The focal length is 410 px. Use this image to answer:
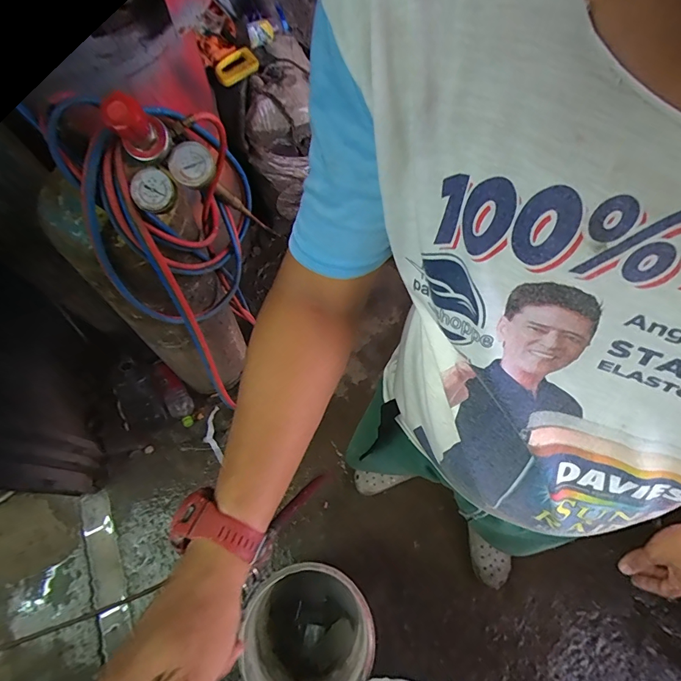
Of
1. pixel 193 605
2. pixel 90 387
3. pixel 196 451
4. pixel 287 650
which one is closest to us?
pixel 193 605

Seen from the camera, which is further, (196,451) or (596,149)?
(196,451)

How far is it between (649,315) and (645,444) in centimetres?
11.0

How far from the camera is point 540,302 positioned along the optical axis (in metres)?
0.236

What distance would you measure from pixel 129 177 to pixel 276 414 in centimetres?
51.2

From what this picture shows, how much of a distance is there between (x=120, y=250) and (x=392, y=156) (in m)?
0.615

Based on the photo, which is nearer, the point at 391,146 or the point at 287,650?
the point at 391,146

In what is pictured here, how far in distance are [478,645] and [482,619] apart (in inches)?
2.60

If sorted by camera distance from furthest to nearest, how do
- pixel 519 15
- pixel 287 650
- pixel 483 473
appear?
pixel 287 650, pixel 483 473, pixel 519 15

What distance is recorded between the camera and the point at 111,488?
1.291 metres

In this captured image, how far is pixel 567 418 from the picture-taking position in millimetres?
289

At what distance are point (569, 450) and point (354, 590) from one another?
0.829 metres

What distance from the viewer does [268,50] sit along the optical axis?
1277 mm

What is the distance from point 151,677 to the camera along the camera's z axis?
0.810ft

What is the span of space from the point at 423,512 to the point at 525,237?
48.75 inches

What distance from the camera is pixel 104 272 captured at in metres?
0.720

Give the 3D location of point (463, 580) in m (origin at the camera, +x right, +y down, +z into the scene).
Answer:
(0.373, 0.727, 1.234)

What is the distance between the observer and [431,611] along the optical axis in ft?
3.904

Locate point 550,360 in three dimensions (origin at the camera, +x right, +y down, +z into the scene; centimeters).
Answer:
(13.8, 1.3, 26.7)

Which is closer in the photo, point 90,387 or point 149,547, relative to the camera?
point 149,547

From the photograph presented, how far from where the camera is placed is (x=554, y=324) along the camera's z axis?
244 millimetres

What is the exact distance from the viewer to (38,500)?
1275mm

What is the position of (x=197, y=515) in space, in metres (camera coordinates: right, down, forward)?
(-0.111, 0.136, 0.316)
